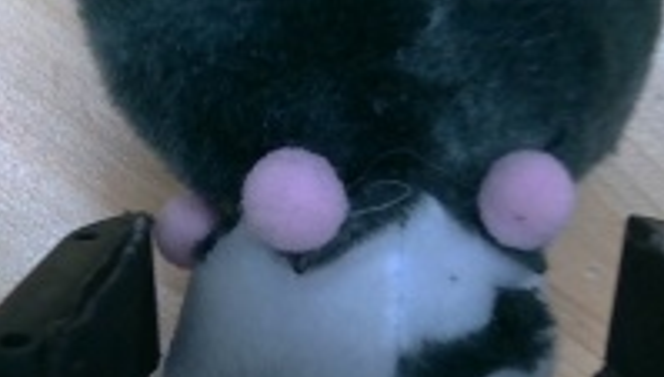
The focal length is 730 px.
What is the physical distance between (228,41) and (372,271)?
0.03 metres

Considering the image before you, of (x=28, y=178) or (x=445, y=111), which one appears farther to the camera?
(x=28, y=178)

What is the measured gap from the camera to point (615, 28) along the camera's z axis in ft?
0.26

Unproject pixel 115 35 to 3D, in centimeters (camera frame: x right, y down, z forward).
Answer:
(-2.2, -1.6, 7.5)

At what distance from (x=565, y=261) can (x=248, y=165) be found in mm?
77

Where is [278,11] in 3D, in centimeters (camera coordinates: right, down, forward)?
(-0.5, -1.7, 7.0)

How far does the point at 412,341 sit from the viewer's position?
0.224 feet

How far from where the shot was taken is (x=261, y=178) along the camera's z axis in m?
0.07

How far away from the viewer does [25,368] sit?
0.06 m

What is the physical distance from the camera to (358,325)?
0.07 metres

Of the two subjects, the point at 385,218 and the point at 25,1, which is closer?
the point at 385,218

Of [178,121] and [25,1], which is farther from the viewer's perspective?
[25,1]

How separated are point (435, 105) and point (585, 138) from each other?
0.02m

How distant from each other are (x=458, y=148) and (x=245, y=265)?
0.02m

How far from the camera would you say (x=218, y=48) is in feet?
0.23

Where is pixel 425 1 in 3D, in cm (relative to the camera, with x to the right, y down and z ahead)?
(0.9, -1.7, 6.8)

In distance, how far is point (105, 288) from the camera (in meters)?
0.08

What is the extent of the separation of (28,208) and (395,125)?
0.248 ft

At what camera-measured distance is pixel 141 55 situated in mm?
74

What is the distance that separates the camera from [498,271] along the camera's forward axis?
0.07 m
